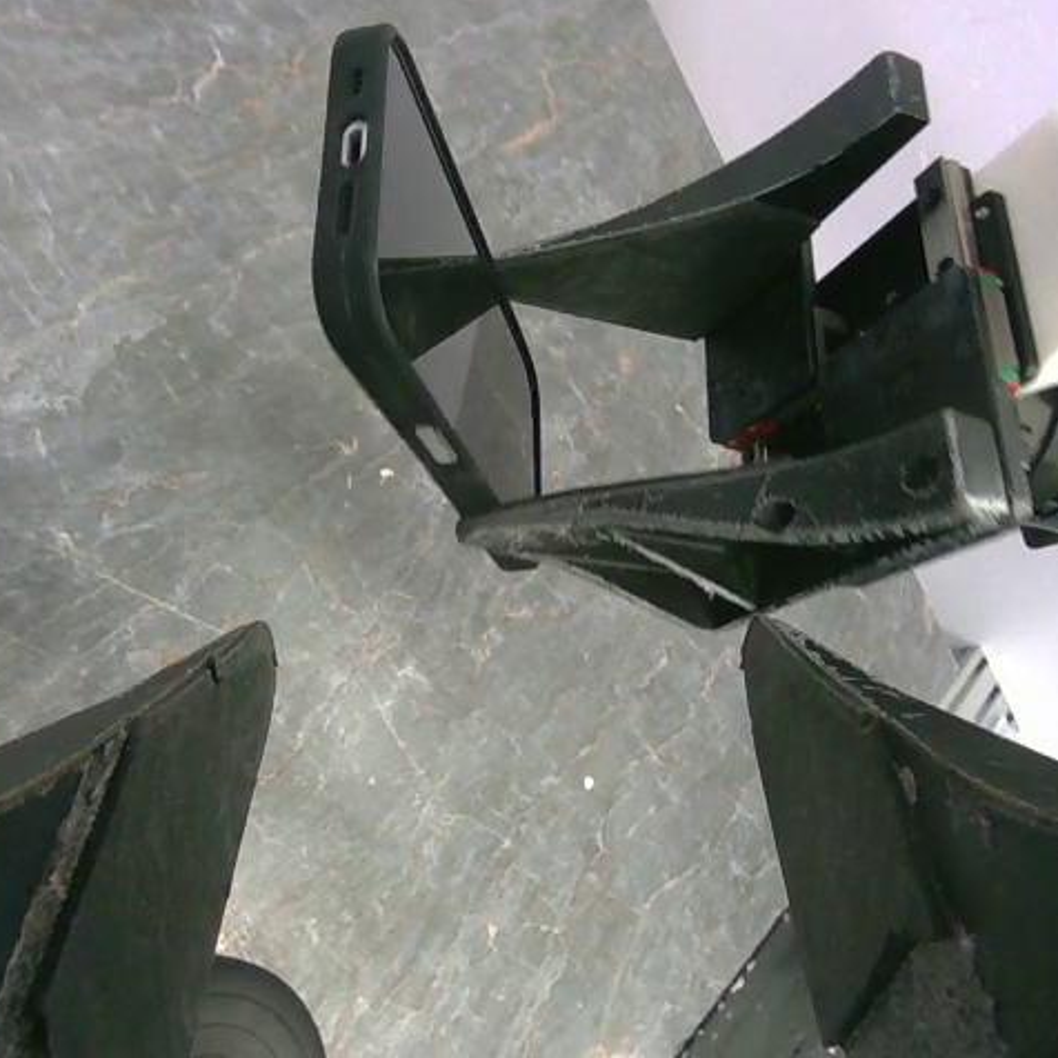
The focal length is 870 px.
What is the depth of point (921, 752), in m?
0.088
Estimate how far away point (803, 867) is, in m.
0.118
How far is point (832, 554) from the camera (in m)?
0.203
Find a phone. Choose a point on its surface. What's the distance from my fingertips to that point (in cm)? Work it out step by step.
Where the fingertips would meet: at (507, 636), depth ≈ 14.9 cm
Phone: at (412, 307), depth ≈ 17.0 cm
Forward = object depth − fingertip depth = 17.0 − 14.9 = 2.1 cm
Right of the fingertips ≈ -1.9 cm
Down from the fingertips ≈ -6.1 cm
Distance = √(forward² + right² + down²) = √(2.1² + (-1.9)² + (-6.1)²) = 6.7 cm
